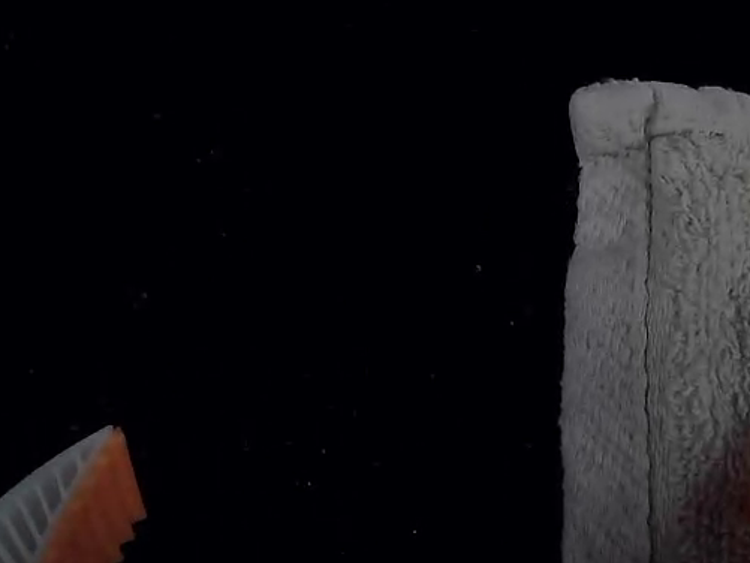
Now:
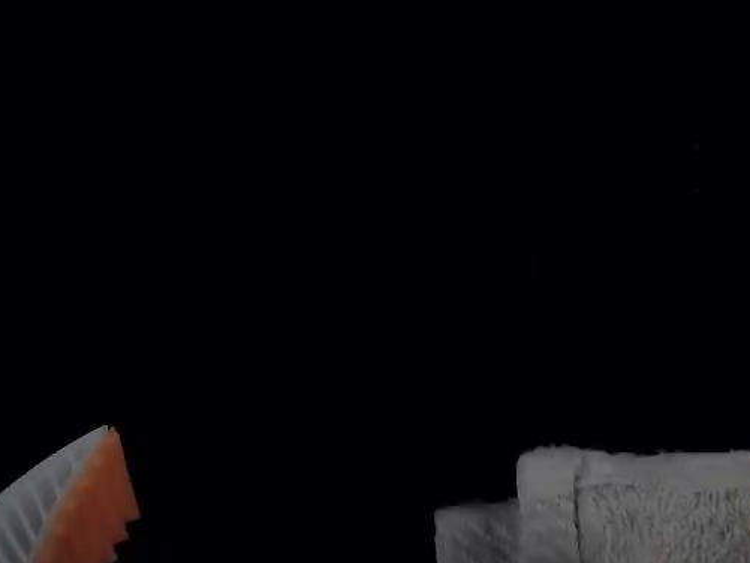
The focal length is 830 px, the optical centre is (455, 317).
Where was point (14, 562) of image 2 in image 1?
on the gripper
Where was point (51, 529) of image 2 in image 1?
on the gripper
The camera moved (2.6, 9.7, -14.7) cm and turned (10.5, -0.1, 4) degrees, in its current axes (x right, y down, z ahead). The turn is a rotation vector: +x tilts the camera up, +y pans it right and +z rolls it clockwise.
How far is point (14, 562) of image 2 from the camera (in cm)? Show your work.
Match in image 1: it moves with the camera, so can't triangulate
Depth by eye ≈ 5.7 cm
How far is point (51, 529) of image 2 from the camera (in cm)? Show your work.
Match in image 1: it moves with the camera, so can't triangulate
Depth by eye ≈ 6.1 cm
